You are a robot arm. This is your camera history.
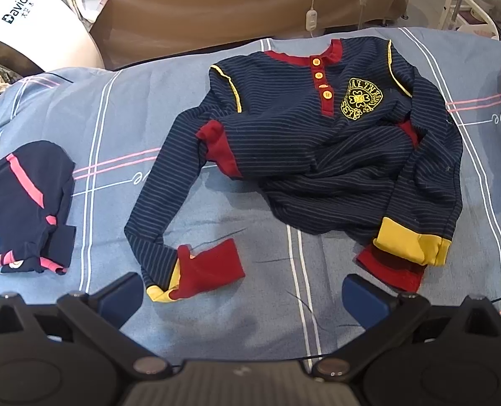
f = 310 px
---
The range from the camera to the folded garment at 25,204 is 41 cm.
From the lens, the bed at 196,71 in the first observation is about 48 cm away.
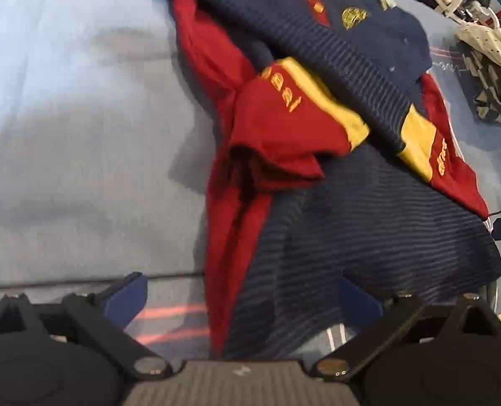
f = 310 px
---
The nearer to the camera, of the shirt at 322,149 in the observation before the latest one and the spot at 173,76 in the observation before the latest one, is the shirt at 322,149 in the observation before the latest one.
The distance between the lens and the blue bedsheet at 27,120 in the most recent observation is 17 cm.
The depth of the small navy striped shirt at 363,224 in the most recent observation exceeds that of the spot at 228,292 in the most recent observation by 5 cm.
